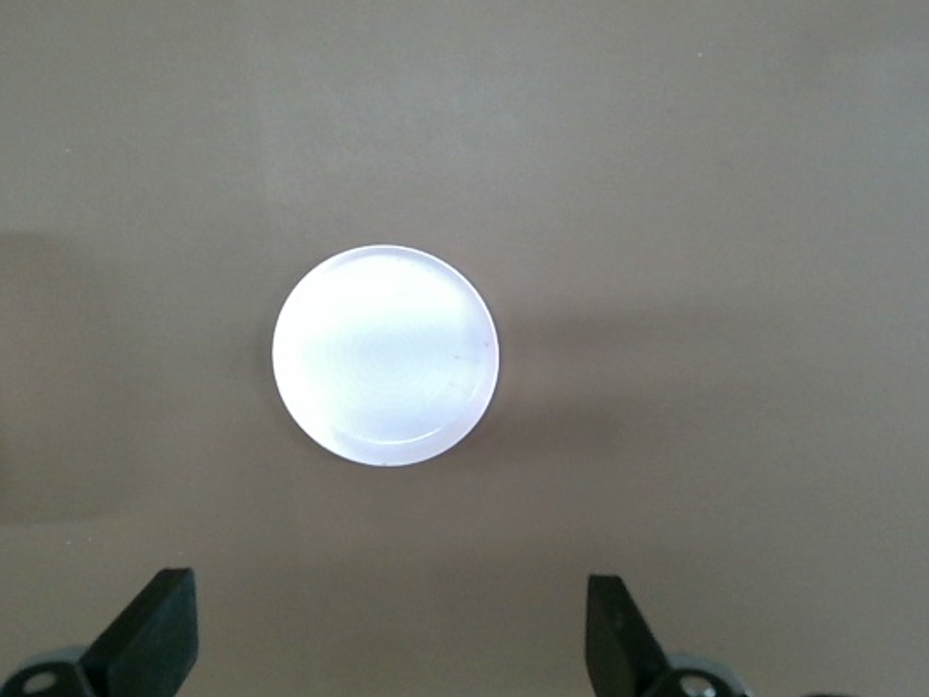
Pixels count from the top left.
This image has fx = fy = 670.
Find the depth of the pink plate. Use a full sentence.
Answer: From the viewpoint of this photo, the pink plate is 56.0 cm away.
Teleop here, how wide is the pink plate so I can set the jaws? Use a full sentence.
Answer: In reality, the pink plate is 18.7 cm wide.
